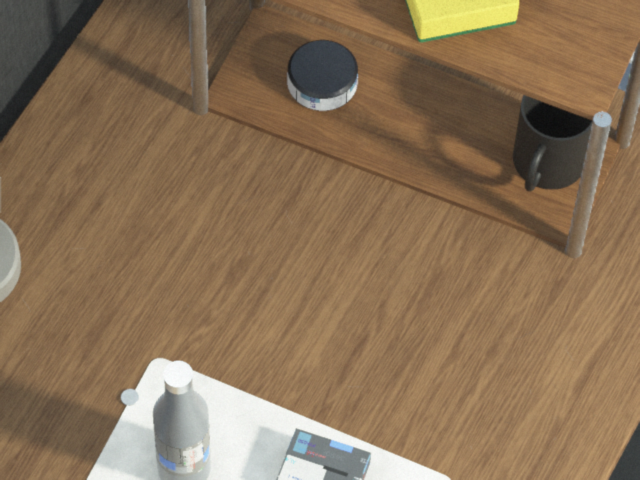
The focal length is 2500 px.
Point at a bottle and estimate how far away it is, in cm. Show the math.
Position in the image: (181, 427)
Endpoints: (153, 422), (208, 419)
Size in the image = √((208 − 153)² + (422 − 419)²) = 55 px
Actual size ≈ 5.8 cm
Distance from the camera = focal length × actual size / size in the image = 2500 × 5.8 / 55 = 263.6 cm
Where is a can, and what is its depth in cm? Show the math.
Position in the image: (322, 75)
Endpoints: (287, 75), (357, 75)
Size in the image = 357 − 287 = 70 px
Actual size ≈ 8.4 cm
Distance from the camera = focal length × actual size / size in the image = 2500 × 8.4 / 70 = 300.0 cm
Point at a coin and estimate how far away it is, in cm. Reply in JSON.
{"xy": [130, 397], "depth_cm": 282.3}
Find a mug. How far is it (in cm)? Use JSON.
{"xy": [549, 145], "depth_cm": 288.0}
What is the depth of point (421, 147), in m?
2.989
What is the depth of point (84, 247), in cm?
292.2
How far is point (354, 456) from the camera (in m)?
2.763
